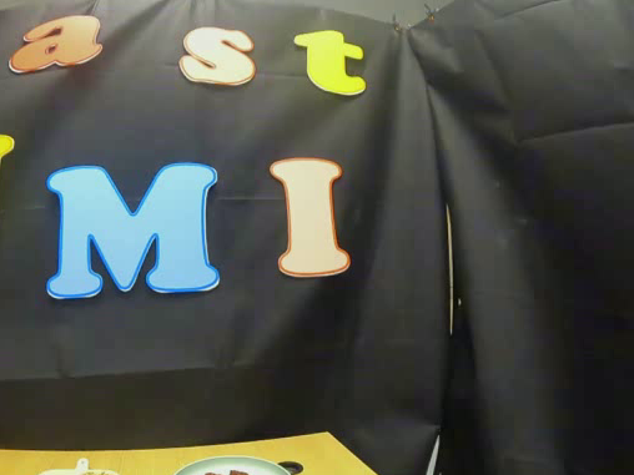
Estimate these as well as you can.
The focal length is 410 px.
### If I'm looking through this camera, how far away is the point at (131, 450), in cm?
60.1 centimetres

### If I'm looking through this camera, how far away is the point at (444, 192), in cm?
96.6 centimetres

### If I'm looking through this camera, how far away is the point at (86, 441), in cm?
58.4 centimetres

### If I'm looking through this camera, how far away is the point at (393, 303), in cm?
86.7 centimetres

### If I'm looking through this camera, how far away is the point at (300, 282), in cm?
82.1 centimetres

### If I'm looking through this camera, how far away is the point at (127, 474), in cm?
50.3 centimetres

